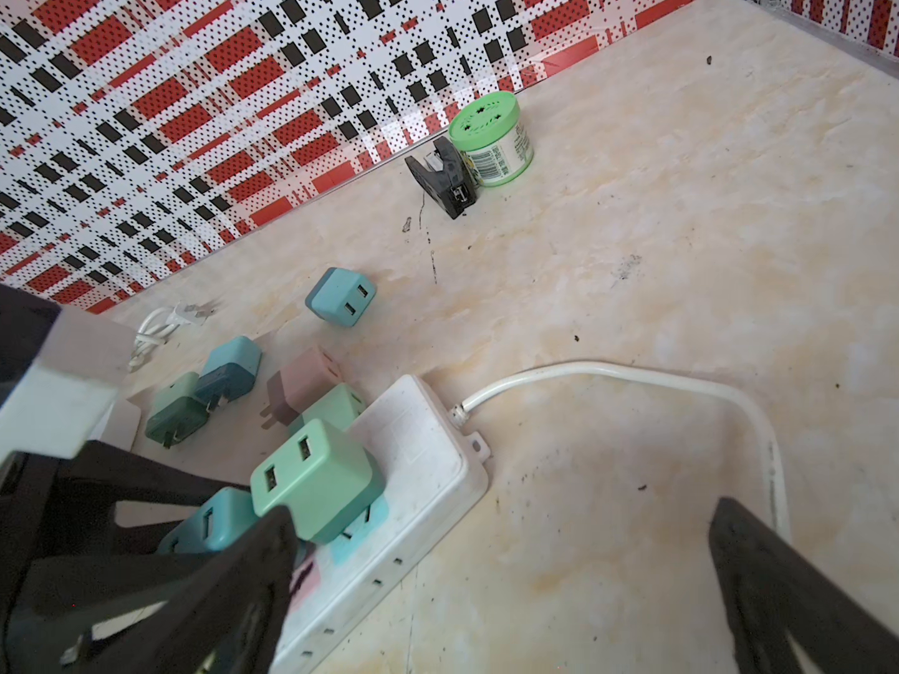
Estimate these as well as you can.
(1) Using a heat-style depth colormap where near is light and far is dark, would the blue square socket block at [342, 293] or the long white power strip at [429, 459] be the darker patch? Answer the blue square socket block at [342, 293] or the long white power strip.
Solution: The blue square socket block.
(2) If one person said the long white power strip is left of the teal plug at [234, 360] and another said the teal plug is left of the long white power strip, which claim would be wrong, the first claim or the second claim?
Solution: The first claim.
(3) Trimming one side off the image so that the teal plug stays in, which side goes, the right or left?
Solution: Right.
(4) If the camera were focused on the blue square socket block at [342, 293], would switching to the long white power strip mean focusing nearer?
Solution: Yes.
